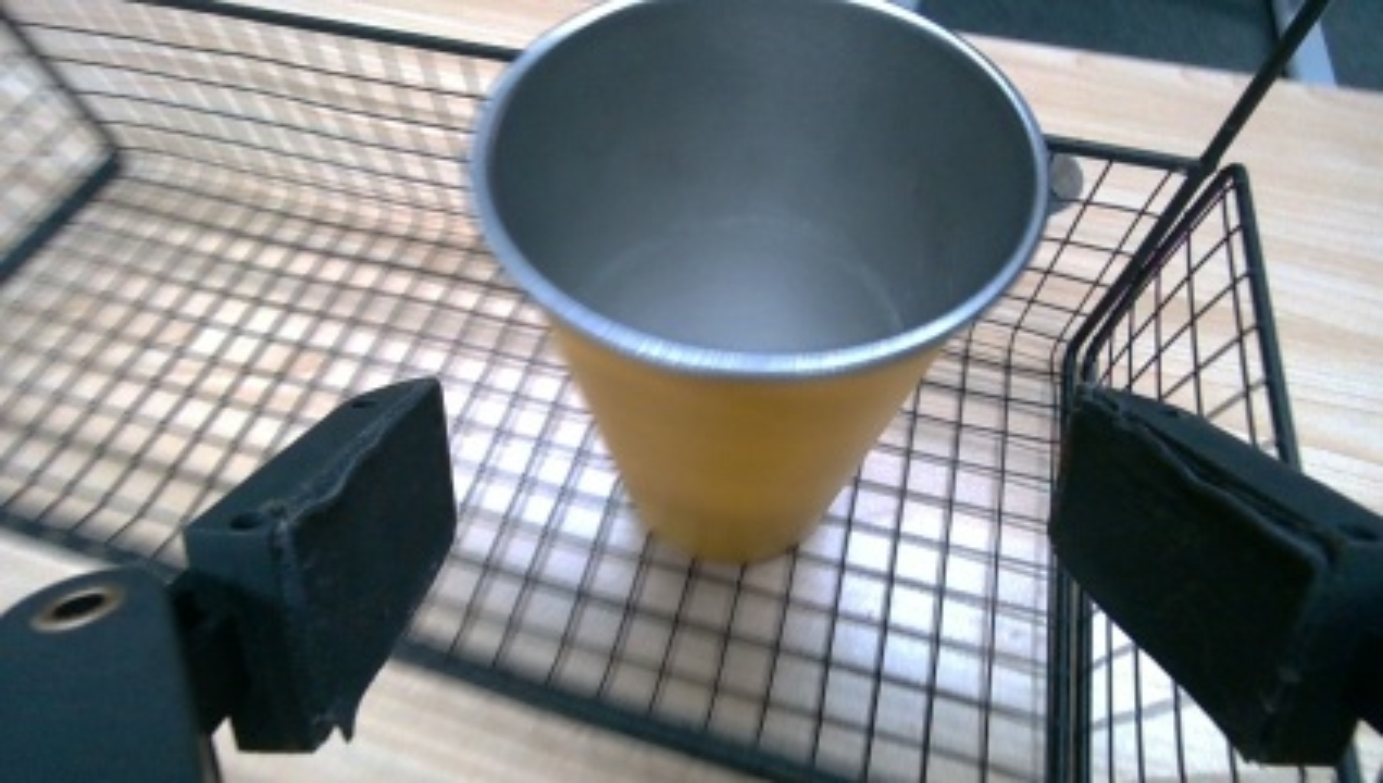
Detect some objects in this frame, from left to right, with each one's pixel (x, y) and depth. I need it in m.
black wire basket: [223, 226]; 0.261 m
yellow metal cup: [745, 230]; 0.152 m

